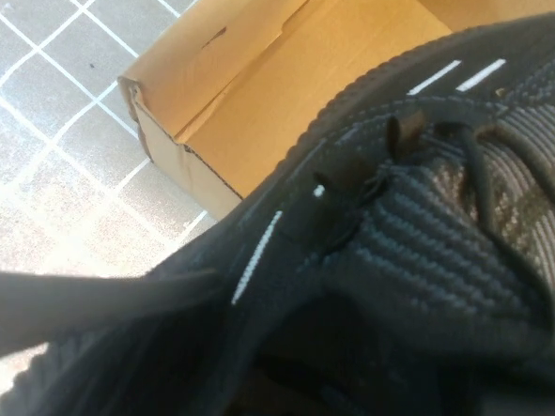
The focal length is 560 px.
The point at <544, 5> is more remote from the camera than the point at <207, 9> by 75 millimetres.
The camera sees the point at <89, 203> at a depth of 344 millimetres.
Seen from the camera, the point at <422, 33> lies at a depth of 375 millimetres.
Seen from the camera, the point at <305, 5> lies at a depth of 364 millimetres.
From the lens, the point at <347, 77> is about 365 millimetres away.
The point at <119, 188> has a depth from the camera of 348 millimetres.
